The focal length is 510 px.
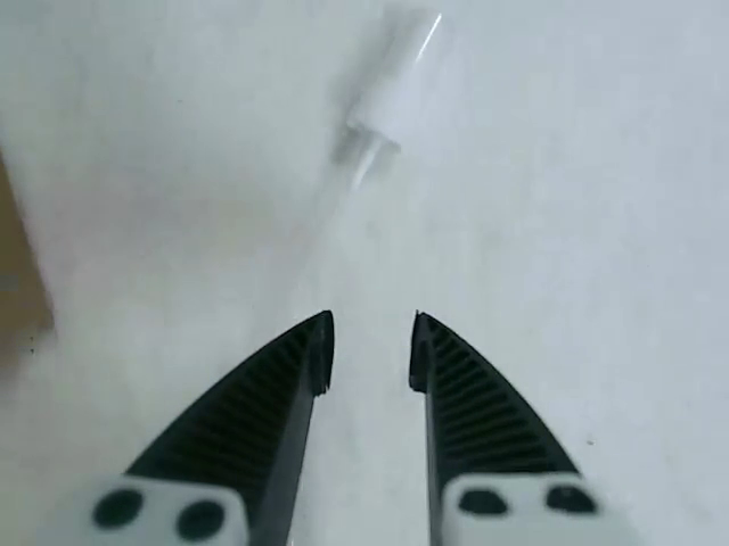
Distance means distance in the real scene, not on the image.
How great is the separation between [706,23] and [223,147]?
17.7cm

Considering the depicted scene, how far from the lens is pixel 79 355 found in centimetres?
19.8

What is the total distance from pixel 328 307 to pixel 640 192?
0.399ft

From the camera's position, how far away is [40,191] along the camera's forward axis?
189mm

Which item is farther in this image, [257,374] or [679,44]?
[679,44]

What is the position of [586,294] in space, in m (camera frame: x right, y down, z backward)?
(0.078, 0.008, -0.192)

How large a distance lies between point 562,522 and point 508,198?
0.133 meters

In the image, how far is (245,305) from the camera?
0.194 m

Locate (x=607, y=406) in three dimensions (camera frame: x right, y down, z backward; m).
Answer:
(0.089, 0.051, -0.197)

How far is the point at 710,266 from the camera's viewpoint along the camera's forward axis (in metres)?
0.190

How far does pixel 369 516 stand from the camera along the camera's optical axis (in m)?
0.203

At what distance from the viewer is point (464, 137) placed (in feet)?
0.607

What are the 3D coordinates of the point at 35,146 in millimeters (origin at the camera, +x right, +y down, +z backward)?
(-124, -46, -187)

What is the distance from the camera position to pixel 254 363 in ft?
0.366

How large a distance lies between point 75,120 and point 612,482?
24.3 cm

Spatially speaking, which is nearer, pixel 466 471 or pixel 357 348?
pixel 466 471

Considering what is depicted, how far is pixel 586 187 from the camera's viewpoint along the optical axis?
7.36 inches

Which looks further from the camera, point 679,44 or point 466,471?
point 679,44

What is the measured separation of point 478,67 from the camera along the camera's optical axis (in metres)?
0.182

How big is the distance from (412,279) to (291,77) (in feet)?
0.278
